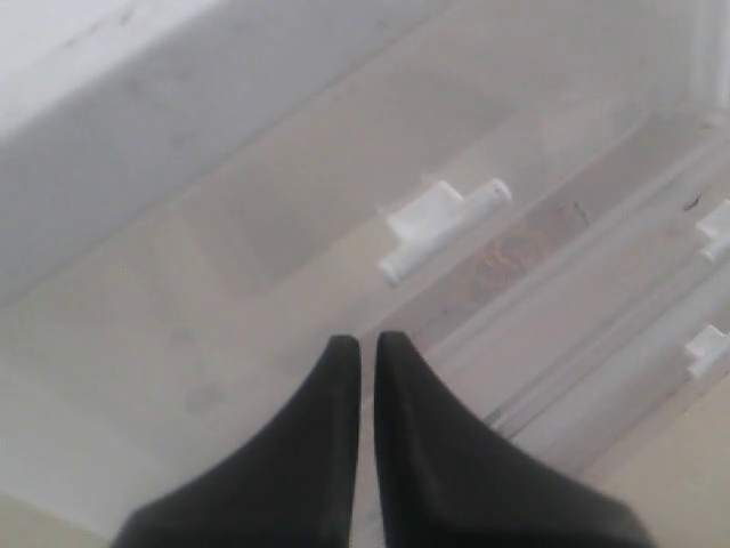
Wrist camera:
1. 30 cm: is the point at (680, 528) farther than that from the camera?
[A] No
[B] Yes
A
